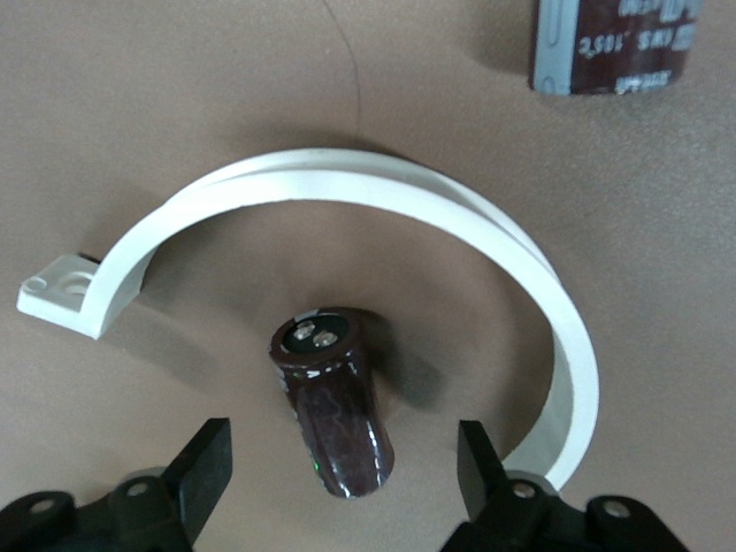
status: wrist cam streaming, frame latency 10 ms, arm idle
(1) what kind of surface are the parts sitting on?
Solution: They're on a plain brownish-beige surface with a thin dark line near the top.
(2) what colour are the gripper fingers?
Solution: black
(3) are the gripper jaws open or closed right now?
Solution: open
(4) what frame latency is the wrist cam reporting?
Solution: The reported frame latency is 10 ms.
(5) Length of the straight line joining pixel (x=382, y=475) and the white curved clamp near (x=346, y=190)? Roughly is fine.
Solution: 103 millimeters
